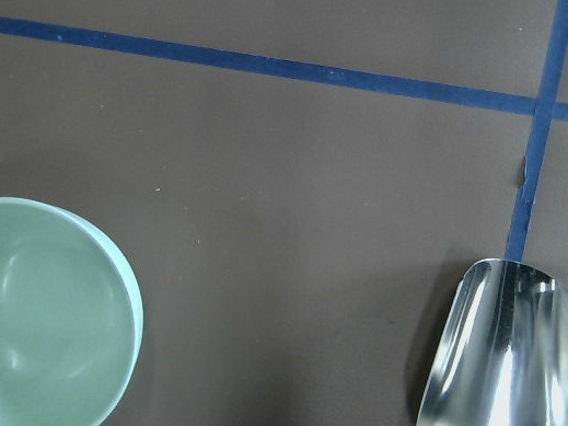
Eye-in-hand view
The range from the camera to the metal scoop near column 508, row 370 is 0.279 m.
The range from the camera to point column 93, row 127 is 0.306 m.
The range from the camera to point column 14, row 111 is 0.308 m.
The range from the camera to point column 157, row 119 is 0.303 m.
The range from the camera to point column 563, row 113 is 0.287 m.
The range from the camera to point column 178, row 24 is 0.297 m.
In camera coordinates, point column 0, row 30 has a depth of 0.304 m.
